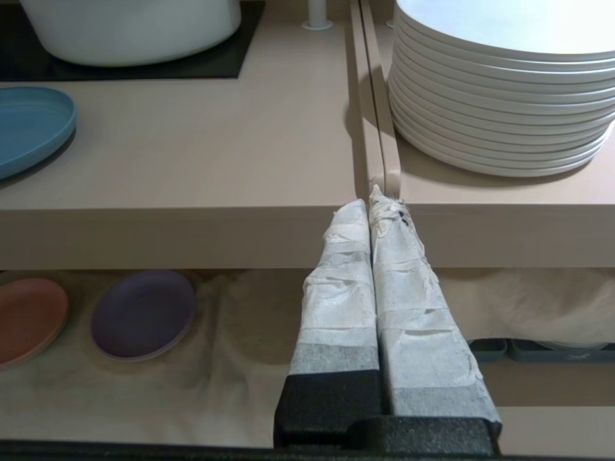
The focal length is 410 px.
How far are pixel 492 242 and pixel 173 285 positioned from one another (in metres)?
0.612

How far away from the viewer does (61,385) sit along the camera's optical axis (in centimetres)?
71.7

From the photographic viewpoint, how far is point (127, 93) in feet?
1.771

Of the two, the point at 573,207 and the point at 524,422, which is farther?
the point at 524,422

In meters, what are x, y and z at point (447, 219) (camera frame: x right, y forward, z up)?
(0.131, 0.375, 0.010)

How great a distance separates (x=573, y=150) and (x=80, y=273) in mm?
883

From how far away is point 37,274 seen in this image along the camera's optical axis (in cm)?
84.8

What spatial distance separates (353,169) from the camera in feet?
1.327

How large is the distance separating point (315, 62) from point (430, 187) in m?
0.305

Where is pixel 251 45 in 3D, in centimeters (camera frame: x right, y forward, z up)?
(-8.5, 63.7, 28.6)

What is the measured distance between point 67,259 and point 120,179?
106 mm

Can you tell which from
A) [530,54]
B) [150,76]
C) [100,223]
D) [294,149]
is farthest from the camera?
[150,76]

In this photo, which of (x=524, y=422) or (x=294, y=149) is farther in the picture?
(x=524, y=422)

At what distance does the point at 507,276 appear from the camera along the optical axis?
0.604 metres

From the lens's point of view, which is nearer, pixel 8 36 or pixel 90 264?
pixel 90 264

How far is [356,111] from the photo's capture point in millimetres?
479

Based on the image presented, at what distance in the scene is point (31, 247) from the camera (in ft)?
1.392

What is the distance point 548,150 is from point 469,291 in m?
0.312

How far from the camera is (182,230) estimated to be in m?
0.397

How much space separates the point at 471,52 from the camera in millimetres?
313

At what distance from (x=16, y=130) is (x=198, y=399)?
1.546 ft

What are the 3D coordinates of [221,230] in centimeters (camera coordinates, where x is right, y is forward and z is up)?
(-8.0, 39.5, 0.0)

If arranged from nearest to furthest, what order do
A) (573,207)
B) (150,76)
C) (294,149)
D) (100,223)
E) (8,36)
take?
1. (573,207)
2. (100,223)
3. (294,149)
4. (150,76)
5. (8,36)
